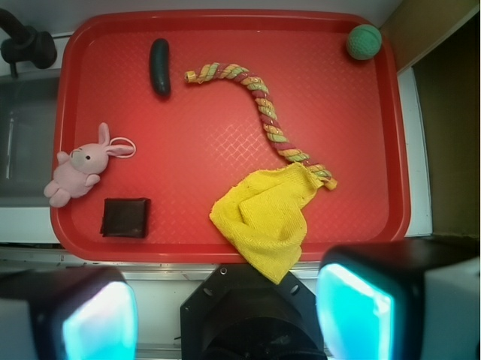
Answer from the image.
The real-world width of the yellow cloth is close to 11.4 cm.
By my estimate, the yellow cloth is 26.9 cm from the camera.
Looking through the camera, the ball is about 28.1 cm away.
Side to side, the width of the ball is about 4.1 cm.
